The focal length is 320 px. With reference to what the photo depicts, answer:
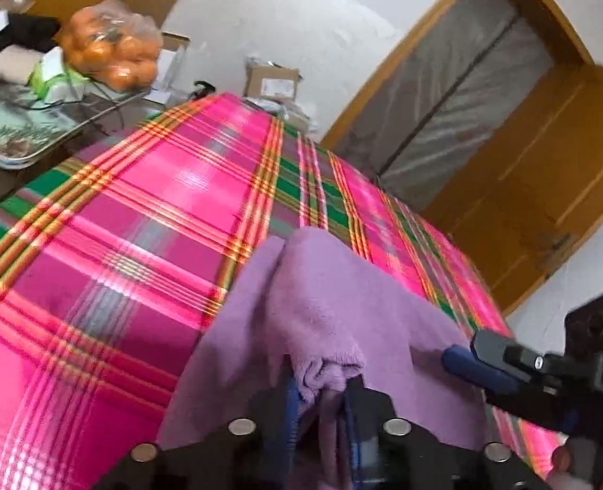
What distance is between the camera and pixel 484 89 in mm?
1524

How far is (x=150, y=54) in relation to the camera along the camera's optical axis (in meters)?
0.676

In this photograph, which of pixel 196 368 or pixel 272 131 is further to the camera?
pixel 272 131

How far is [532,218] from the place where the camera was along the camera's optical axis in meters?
1.099

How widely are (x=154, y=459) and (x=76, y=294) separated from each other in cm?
12.9

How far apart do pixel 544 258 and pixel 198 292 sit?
48.16 inches

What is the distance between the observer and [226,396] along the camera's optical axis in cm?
13.8

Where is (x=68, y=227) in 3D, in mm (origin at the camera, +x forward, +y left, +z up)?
(173, 154, 16)

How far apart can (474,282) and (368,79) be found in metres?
1.062

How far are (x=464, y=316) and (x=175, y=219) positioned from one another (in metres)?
0.434

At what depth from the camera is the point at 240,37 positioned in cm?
119.8

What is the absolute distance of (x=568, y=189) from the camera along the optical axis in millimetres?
965

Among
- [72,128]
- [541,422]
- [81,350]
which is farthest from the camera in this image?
[72,128]

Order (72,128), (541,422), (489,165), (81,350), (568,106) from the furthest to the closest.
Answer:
(489,165), (568,106), (72,128), (541,422), (81,350)

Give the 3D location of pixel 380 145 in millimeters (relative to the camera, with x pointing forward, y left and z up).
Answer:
(1765, -441, 578)

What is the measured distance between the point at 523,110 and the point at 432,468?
2087mm

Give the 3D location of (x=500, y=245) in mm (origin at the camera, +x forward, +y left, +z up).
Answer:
(1210, -856, 18)

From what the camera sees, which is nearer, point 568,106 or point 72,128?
point 72,128

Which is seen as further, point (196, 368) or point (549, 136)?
point (549, 136)

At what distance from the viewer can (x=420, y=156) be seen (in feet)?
5.877

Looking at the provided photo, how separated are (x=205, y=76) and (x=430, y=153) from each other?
1315 millimetres

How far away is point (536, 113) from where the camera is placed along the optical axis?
134.7 cm

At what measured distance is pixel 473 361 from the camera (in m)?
0.177
